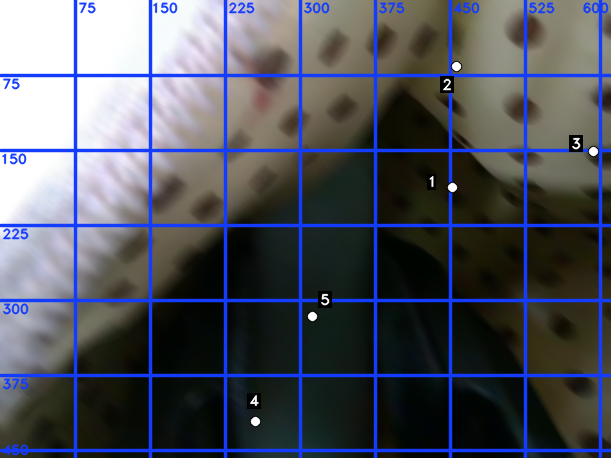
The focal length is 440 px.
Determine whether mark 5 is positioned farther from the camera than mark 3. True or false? True
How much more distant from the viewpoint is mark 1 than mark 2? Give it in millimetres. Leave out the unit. 31
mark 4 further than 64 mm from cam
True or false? True
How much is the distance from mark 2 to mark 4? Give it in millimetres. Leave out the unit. 73
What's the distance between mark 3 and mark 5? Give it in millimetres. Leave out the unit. 53
